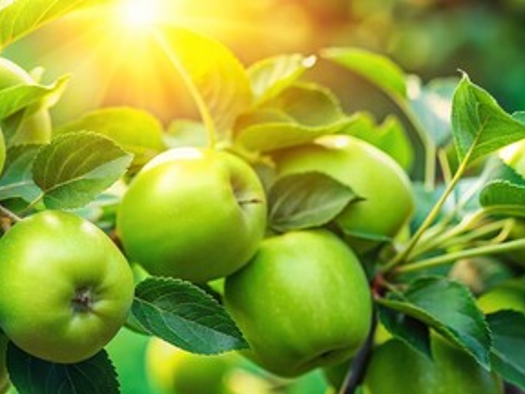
Comparing the green apple located at (59, 287) with the green leaf located at (445, 314), the object at greater depth is the green leaf.
